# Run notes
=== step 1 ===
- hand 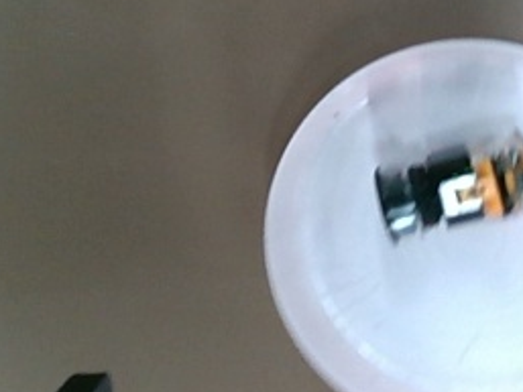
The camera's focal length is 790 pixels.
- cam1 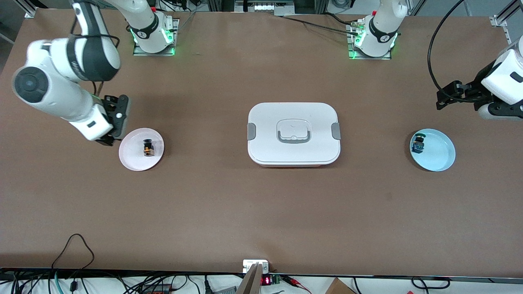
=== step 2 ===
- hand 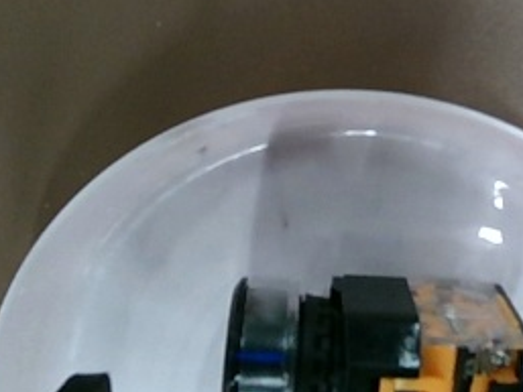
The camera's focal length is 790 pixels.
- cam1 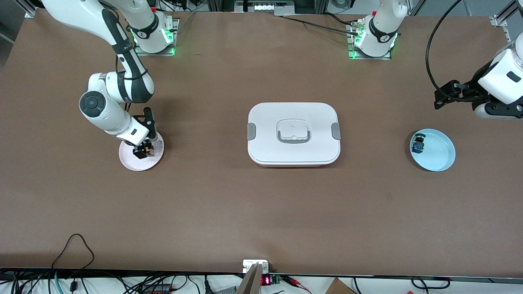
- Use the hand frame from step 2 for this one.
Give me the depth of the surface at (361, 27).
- approximately 189 mm
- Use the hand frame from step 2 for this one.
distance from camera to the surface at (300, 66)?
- approximately 195 mm
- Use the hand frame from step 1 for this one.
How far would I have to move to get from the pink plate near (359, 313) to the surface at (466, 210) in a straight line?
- approximately 87 mm
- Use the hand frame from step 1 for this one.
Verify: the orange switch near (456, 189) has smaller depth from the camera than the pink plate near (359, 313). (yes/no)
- yes
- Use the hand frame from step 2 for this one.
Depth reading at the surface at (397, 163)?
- approximately 190 mm
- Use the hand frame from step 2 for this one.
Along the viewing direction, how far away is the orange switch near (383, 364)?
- approximately 171 mm
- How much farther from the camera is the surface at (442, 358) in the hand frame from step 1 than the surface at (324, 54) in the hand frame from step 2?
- 178 mm
